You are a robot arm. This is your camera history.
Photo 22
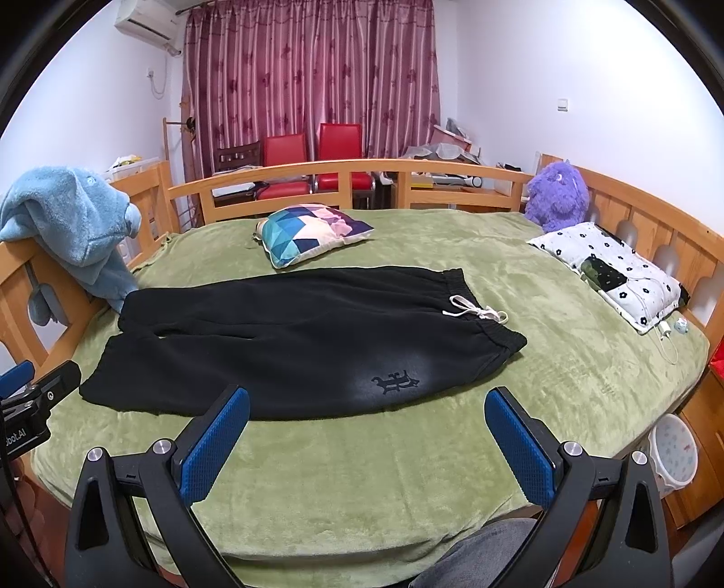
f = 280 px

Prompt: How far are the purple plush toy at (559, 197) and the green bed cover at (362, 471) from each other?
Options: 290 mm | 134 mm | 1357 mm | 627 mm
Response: 1357 mm

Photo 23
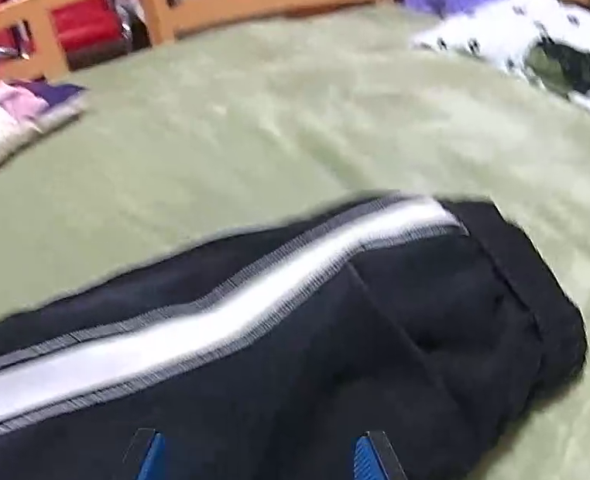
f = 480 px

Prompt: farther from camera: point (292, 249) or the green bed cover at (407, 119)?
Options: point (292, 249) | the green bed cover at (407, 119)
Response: the green bed cover at (407, 119)

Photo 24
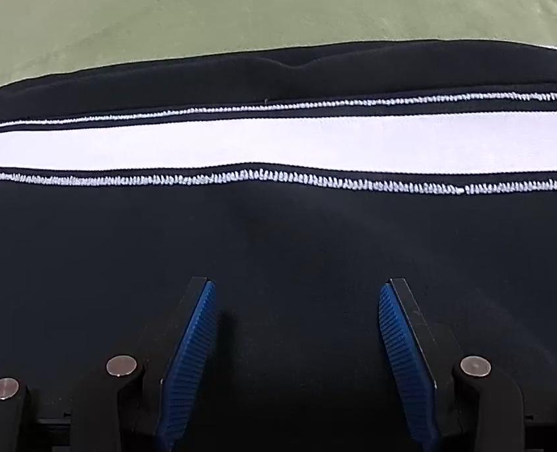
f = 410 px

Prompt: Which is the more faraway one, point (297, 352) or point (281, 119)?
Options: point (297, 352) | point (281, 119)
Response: point (281, 119)

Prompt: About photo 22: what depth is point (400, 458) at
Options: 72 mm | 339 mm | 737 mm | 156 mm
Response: 339 mm

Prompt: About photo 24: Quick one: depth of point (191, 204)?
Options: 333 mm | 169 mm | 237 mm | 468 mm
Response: 169 mm

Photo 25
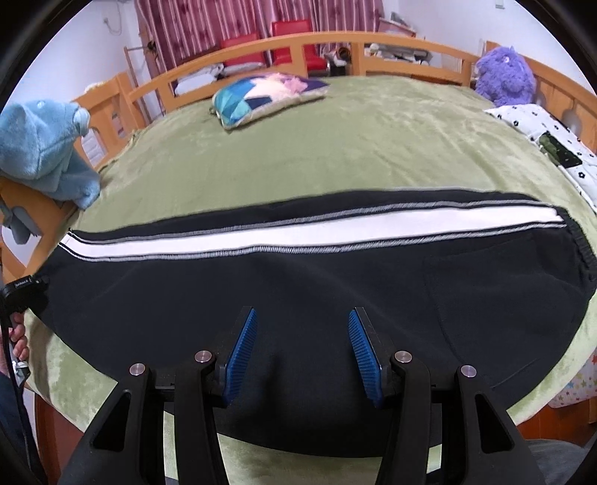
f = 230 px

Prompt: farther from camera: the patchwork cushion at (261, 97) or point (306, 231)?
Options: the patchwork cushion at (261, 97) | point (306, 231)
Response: the patchwork cushion at (261, 97)

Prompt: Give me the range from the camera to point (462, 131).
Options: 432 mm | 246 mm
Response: 432 mm

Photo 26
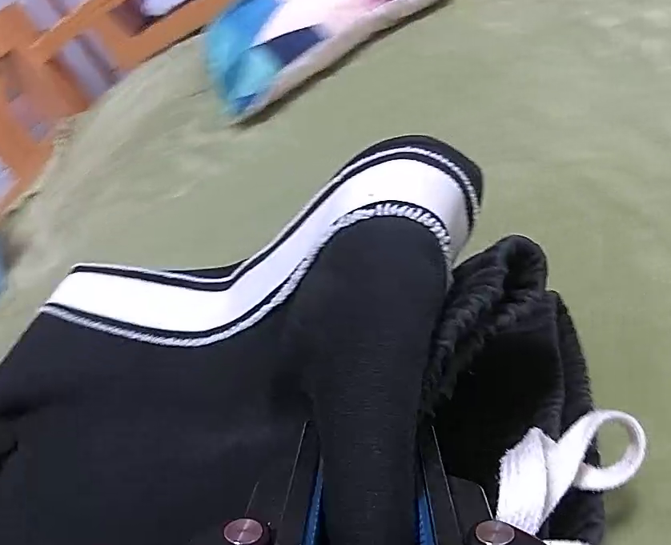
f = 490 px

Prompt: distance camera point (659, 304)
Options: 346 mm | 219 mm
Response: 219 mm

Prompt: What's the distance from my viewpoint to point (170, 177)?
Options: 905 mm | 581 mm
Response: 581 mm

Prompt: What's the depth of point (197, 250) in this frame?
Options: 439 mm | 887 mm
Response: 439 mm

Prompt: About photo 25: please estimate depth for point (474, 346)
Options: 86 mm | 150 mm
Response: 150 mm

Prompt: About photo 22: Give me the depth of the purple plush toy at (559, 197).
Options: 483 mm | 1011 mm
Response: 1011 mm

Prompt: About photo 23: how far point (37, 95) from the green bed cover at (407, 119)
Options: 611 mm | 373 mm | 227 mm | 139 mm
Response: 611 mm

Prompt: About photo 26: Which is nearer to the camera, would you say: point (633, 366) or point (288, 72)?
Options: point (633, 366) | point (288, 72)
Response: point (633, 366)

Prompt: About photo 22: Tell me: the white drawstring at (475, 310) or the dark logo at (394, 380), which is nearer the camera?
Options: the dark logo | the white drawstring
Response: the dark logo

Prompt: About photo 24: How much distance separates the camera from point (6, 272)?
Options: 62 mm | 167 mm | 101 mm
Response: 167 mm

